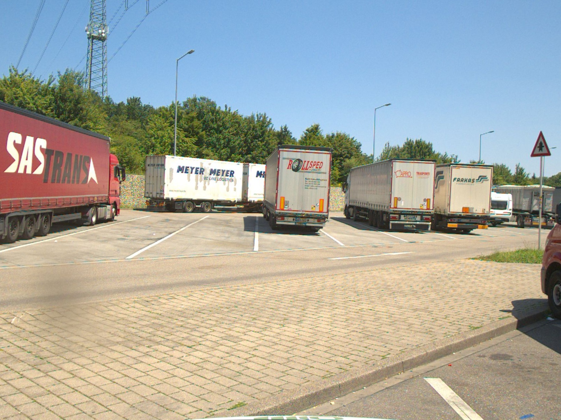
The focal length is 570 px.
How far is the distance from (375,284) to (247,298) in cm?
282

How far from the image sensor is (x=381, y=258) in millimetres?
16609

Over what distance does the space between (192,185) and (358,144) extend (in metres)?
35.4

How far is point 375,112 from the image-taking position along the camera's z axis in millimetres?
69384

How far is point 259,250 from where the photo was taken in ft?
63.0

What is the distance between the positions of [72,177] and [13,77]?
24.7 meters

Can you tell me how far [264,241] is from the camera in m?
22.4

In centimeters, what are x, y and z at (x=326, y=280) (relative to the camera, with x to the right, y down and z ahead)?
(85, 123, 1042)

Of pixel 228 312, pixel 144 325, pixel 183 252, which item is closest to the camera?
pixel 144 325

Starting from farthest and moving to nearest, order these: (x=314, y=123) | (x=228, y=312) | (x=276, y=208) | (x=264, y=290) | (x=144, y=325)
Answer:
1. (x=314, y=123)
2. (x=276, y=208)
3. (x=264, y=290)
4. (x=228, y=312)
5. (x=144, y=325)

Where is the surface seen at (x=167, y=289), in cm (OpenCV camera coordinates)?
(-193, 130, 963)

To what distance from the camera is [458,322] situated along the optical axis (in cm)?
719

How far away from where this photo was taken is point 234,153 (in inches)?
2262

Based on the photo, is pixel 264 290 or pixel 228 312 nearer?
pixel 228 312

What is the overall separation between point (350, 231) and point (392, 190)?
149 inches

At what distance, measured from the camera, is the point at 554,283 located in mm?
8506

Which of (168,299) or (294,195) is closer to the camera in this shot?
(168,299)

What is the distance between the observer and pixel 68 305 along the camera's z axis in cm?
719

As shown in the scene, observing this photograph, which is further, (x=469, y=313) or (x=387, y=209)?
(x=387, y=209)

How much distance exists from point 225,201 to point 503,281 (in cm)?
3606

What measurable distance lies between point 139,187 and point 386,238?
25808 millimetres

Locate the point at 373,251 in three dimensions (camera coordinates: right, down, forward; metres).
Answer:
(3.19, 1.35, 19.44)

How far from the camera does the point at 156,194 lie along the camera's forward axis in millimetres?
41928
